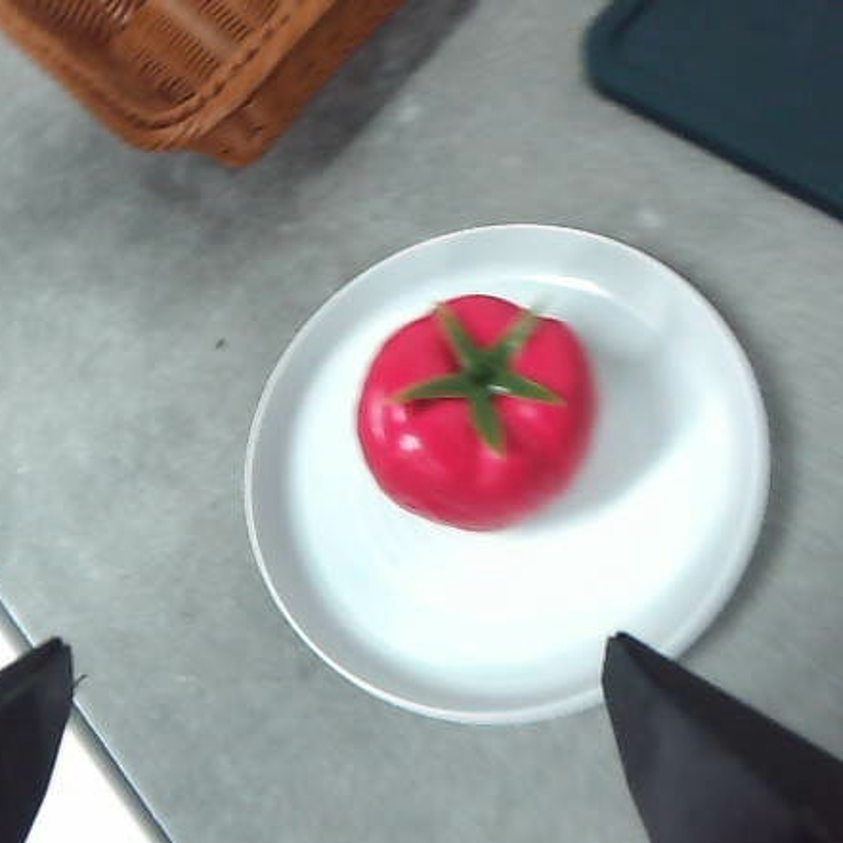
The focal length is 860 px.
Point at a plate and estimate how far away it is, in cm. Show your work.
Location: (515, 633)
Edge pixels: (278, 605), (734, 340)
Span in the image = √((734 − 278)² + (605 − 340)²) = 527 px
Physical span ≈ 18.4 cm
Distance from the camera = focal length × physical span ÷ span in the image = 860 × 18.4 ÷ 527 = 30.0 cm
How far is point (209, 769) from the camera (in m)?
0.328
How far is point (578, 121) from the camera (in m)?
0.359
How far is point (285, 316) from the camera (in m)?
0.383
